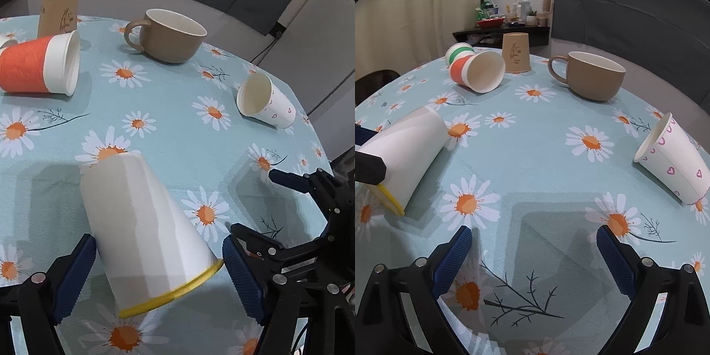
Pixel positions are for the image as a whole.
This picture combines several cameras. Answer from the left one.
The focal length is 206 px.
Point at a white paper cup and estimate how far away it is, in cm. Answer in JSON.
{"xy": [142, 230], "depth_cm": 10.5}
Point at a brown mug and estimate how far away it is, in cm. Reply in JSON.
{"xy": [172, 35], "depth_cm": 22.3}
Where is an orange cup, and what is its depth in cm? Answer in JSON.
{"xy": [36, 63], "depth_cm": 13.9}
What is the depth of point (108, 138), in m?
0.191
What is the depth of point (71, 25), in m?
0.204
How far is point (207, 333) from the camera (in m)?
0.142
